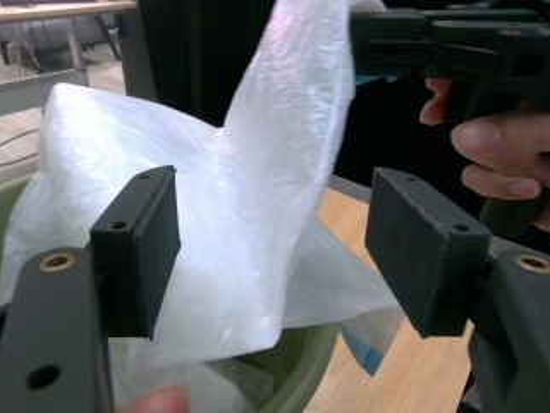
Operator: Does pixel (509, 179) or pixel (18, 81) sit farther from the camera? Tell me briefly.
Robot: Pixel (18, 81).
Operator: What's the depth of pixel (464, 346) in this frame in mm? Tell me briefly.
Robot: 387 mm or so.
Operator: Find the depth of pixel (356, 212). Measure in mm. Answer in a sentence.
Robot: I'd say 582 mm.
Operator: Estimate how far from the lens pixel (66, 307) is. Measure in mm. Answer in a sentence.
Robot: It's roughly 59 mm from the lens.
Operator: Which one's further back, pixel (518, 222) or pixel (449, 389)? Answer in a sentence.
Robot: Pixel (449, 389) lies farther out.
